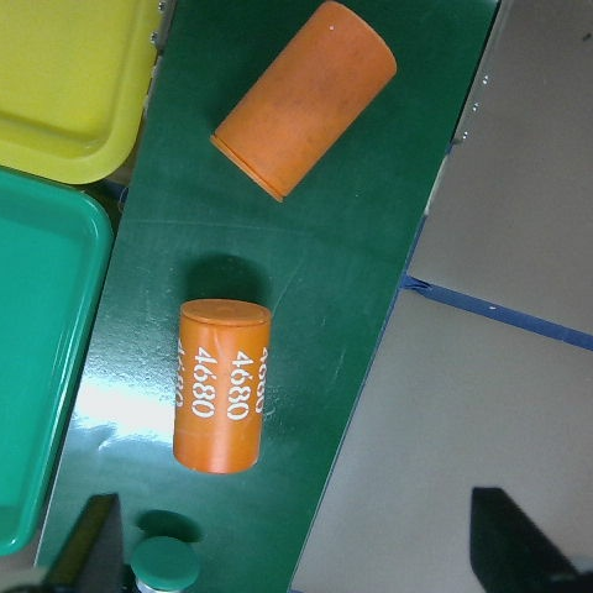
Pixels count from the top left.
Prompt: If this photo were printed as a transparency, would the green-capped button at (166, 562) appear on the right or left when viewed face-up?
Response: left

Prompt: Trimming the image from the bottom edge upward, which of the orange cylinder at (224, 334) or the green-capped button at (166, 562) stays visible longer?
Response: the orange cylinder

